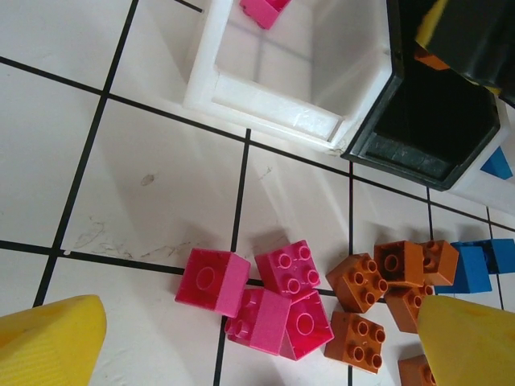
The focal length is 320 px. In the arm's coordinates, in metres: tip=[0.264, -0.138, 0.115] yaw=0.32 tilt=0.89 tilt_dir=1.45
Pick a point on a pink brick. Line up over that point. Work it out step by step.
Pink brick: at (288, 273)
Going straight down, the gripper lands at: (177, 305)
Gap right in the picture ≈ 0.067 m
Gap up in the picture ≈ 0.019 m
Picture right, in the arm's axes = (cos(yaw), sin(yaw)) = (cos(0.32), sin(0.32)) = (0.949, 0.315)
Picture up, in the arm's axes = (-sin(yaw), cos(yaw)) = (-0.315, 0.949)
Move = gap right × picture right + gap up × picture up = 0.067 × (0.949, 0.315) + 0.019 × (-0.315, 0.949) = (0.058, 0.039) m
New position = tip + move = (0.264, -0.138) + (0.058, 0.039) = (0.322, -0.099) m
Distance to move = √(0.058² + 0.039²) = 0.070 m
Lined up already (within 0.02 m)? 0.070 ≥ 0.02, so no
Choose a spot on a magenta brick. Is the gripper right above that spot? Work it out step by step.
Magenta brick: at (215, 277)
Going straight down, the gripper lands at: (177, 305)
Gap right in the picture ≈ 0.015 m
Gap up in the picture ≈ 0.014 m
Picture right, in the arm's axes = (cos(yaw), sin(yaw)) = (cos(0.32), sin(0.32)) = (0.949, 0.315)
Picture up, in the arm's axes = (-sin(yaw), cos(yaw)) = (-0.315, 0.949)
Move = gap right × picture right + gap up × picture up = 0.015 × (0.949, 0.315) + 0.014 × (-0.315, 0.949) = (0.010, 0.018) m
New position = tip + move = (0.264, -0.138) + (0.010, 0.018) = (0.274, -0.120) m
Distance to move = √(0.010² + 0.018²) = 0.021 m
Lined up (within 0.02 m)? 0.021 ≥ 0.02, so no
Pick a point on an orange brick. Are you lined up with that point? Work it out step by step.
Orange brick: at (356, 343)
Going straight down, the gripper lands at: (177, 305)
Gap right in the picture ≈ 0.120 m
Gap up in the picture ≈ -0.025 m
Picture right, in the arm's axes = (cos(yaw), sin(yaw)) = (cos(0.32), sin(0.32)) = (0.949, 0.315)
Picture up, in the arm's axes = (-sin(yaw), cos(yaw)) = (-0.315, 0.949)
Move = gap right × picture right + gap up × picture up = 0.120 × (0.949, 0.315) + (-0.025) × (-0.315, 0.949) = (0.122, 0.014) m
New position = tip + move = (0.264, -0.138) + (0.122, 0.014) = (0.386, -0.124) m
Distance to move = √(0.122² + 0.014²) = 0.123 m
Lined up (within 0.02 m)? 0.123 ≥ 0.02, so no
